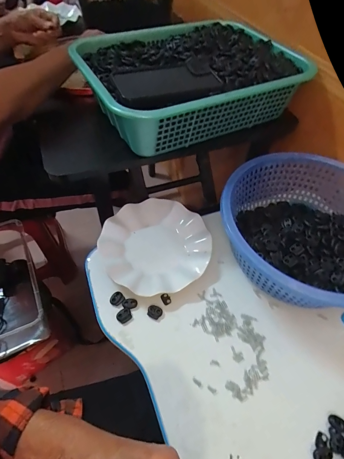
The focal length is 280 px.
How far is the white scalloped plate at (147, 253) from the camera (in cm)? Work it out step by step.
Opposite edges: (96, 247), (212, 247)
Physical size: about 19.4 cm
Apparent size = 212 - 96 = 116 px
Depth = focal length * physical size / apparent size = 280 * 19.4 / 116 = 46.8 cm
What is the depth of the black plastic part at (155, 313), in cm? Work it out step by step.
Opposite edges: (147, 312), (163, 312)
Physical size: about 2.3 cm
Apparent size = 163 - 147 = 16 px
Depth = focal length * physical size / apparent size = 280 * 2.3 / 16 = 40.2 cm
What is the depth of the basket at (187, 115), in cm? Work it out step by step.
Opposite edges: (100, 108), (315, 65)
Physical size: about 42.3 cm
Apparent size = sqrt((315 - 100)^2 + (108 - 65)^2) = 219 px
Depth = focal length * physical size / apparent size = 280 * 42.3 / 219 = 54.1 cm
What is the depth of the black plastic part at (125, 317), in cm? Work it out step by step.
Opposite edges: (117, 320), (130, 310)
Physical size: about 2.4 cm
Apparent size = sqrt((130 - 117)^2 + (320 - 310)^2) = 16 px
Depth = focal length * physical size / apparent size = 280 * 2.4 / 16 = 42.0 cm
